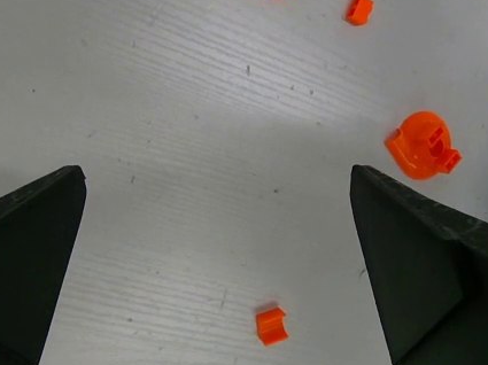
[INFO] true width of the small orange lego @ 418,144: 4.2cm.
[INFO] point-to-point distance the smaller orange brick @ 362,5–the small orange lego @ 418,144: 9.9cm.
